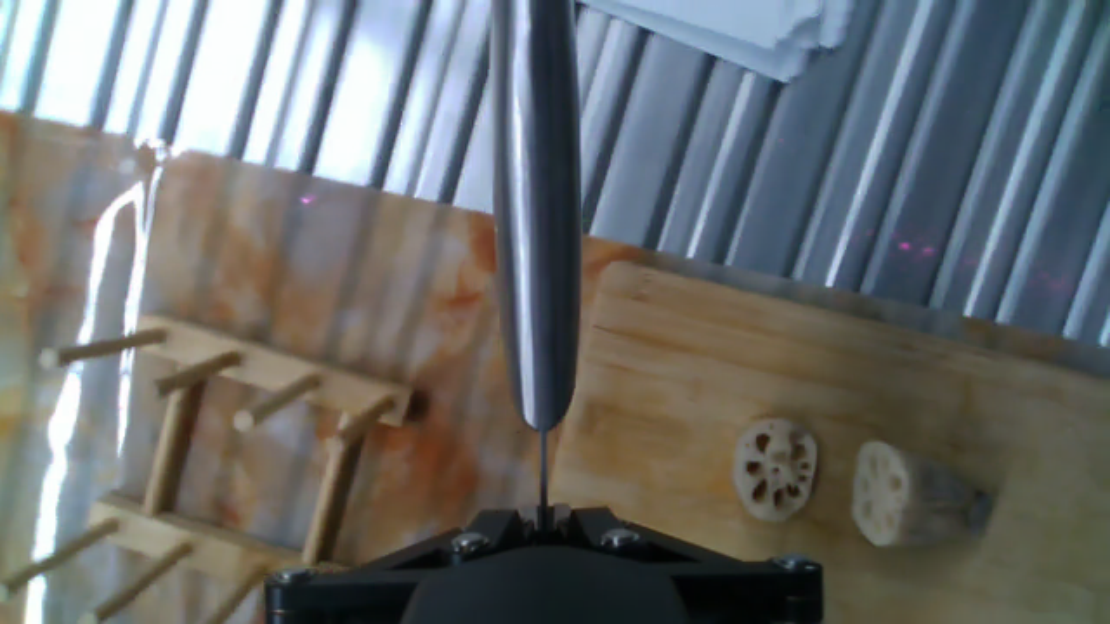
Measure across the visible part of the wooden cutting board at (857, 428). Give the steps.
Real size ≈ 13.9 cm
Endpoints: (825, 566), (882, 325)
Size in pixels = √((882 − 825)² + (566 − 325)²) = 248 px
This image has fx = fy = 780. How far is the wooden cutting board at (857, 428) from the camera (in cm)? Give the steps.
Distance = focal length × real size ÷ size in pixels = 780 × 13.9 ÷ 248 = 43.7 cm
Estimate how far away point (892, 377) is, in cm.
43.3
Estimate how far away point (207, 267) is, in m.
0.45
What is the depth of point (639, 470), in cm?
43.9
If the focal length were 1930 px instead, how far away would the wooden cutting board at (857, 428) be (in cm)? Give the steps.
Distance = focal length × real size ÷ size in pixels = 1930 × 13.9 ÷ 248 = 108.2 cm
